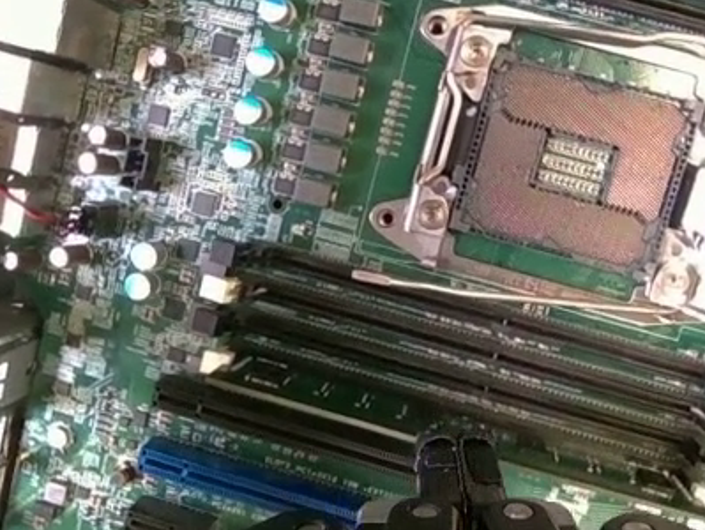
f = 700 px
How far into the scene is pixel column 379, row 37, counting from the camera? Somewhere near 196 millimetres.
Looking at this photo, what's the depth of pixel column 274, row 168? 205 millimetres from the camera.
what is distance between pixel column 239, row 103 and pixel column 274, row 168 Around 21 millimetres.
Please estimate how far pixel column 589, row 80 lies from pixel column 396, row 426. The distance is about 109 millimetres.
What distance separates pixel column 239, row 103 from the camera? Around 196 millimetres.
